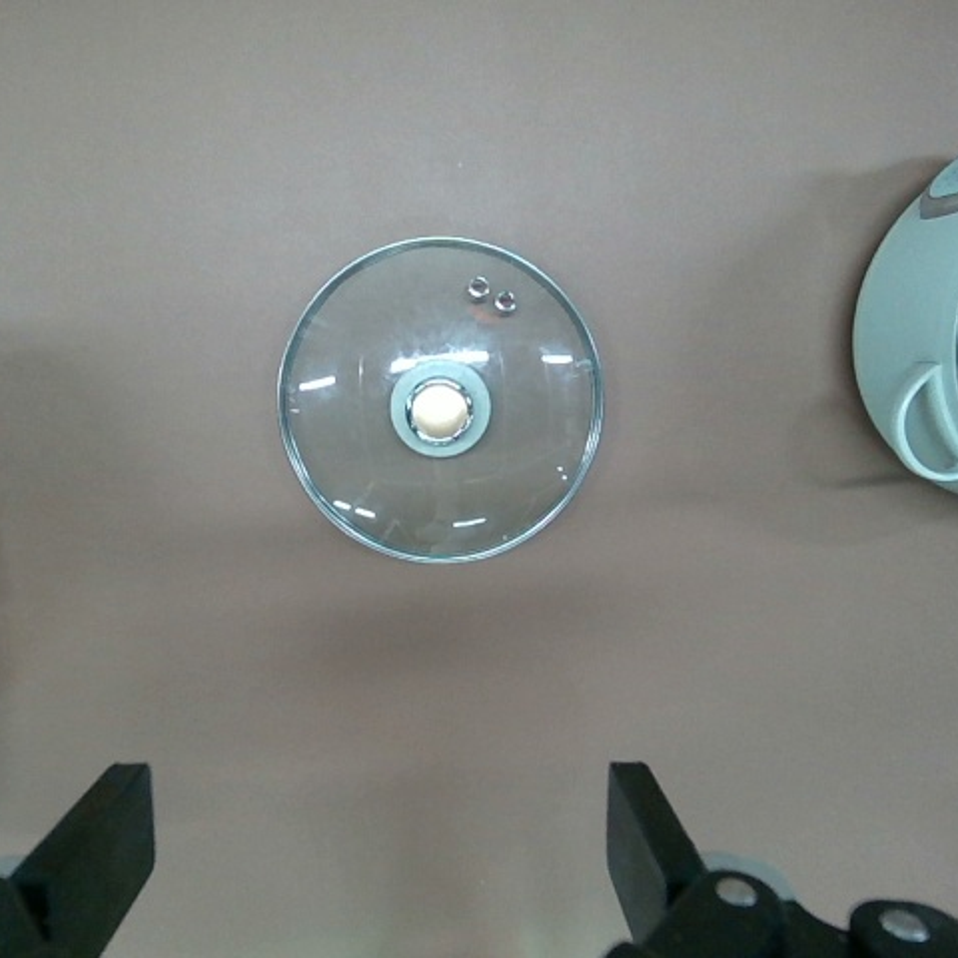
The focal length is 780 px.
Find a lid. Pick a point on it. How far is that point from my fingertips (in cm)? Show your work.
Where the fingertips would meet: at (382, 780), depth ≈ 16.4 cm
Lid: at (440, 378), depth ≈ 53.6 cm
Ahead = object depth - fingertip depth = 53.6 - 16.4 = 37.2 cm
Right of the fingertips ≈ 1.6 cm
Down from the fingertips ≈ -13.8 cm
Distance = √(ahead² + right² + down²) = √(37.2² + 1.6² + (-13.8)²) = 39.7 cm
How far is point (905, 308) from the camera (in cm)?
48.0
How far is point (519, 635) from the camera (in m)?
0.603
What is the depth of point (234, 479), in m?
0.583
